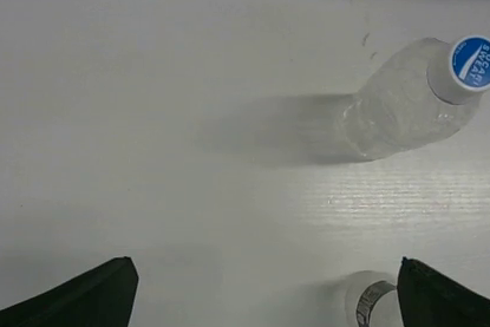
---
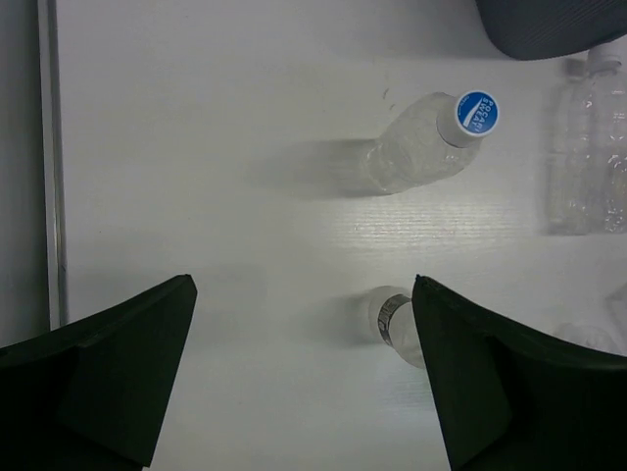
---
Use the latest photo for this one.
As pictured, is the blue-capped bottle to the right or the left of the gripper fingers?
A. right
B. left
A
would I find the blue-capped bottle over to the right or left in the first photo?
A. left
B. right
B
